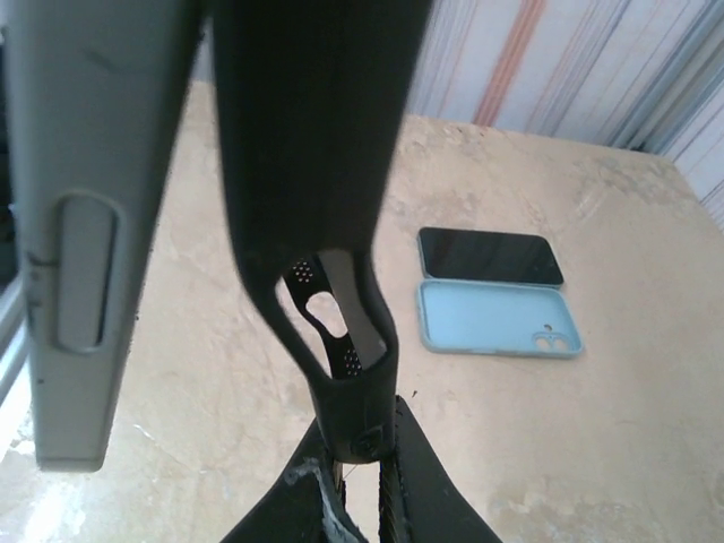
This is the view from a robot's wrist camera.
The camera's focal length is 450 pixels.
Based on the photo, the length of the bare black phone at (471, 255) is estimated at 14.6 centimeters.
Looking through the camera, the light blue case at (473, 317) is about 41.0 centimeters away.
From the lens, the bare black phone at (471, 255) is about 45.4 centimeters away.
